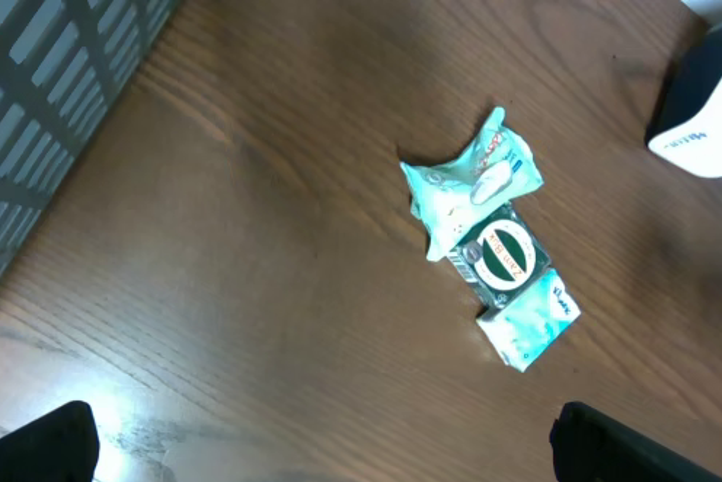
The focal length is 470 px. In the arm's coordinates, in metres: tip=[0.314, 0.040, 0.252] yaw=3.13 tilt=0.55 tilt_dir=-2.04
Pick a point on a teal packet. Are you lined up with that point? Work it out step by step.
Teal packet: at (460, 188)
Spot straight below the gripper: (225, 319)
Offset right in the picture: about 0.166 m
Offset up in the picture: about 0.099 m
Picture right, in the arm's axes = (cos(yaw), sin(yaw)) = (cos(3.13), sin(3.13)) = (-1.000, 0.012)
Picture up, in the arm's axes = (-sin(yaw), cos(yaw)) = (-0.012, -1.000)
Move = offset right * picture right + offset up * picture up = 0.166 * (-1.000, 0.012) + 0.099 * (-0.012, -1.000) = (-0.167, -0.097) m
Goal = tip + move = (0.314, 0.040) + (-0.167, -0.097) = (0.147, -0.057) m
Distance to move = sqrt((-0.167)^2 + (-0.097)^2) = 0.193 m
Lined up (within 0.02 m)? 0.193 >= 0.02, so no
